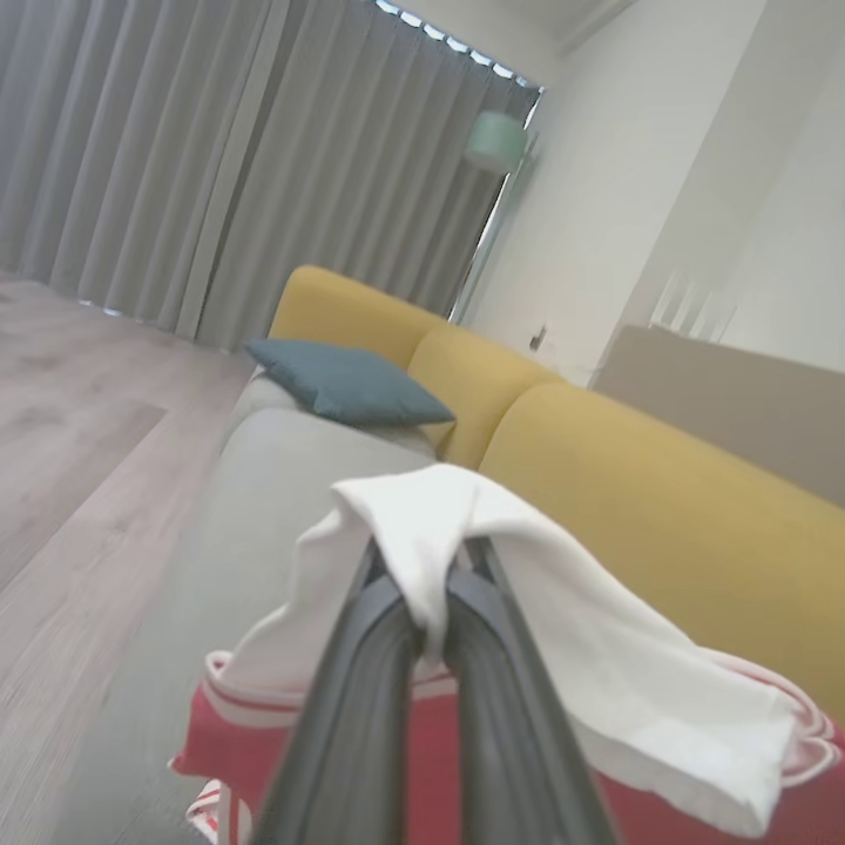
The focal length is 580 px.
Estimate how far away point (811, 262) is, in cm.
145.7
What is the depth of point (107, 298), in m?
3.141
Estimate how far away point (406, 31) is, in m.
3.091
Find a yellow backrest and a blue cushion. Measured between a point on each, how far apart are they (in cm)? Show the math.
Yellow backrest: at (791, 565), depth ≈ 63.2 cm
Blue cushion: at (349, 380), depth ≈ 153.2 cm
Gap in the image plane ≈ 68.7 cm
Depth gap = 153.2 − 63.2 = 90.0 cm
Straight-line distance = √(gap in the image plane² + depth gap²) = √(68.7² + 90.0²) = 113.2 cm
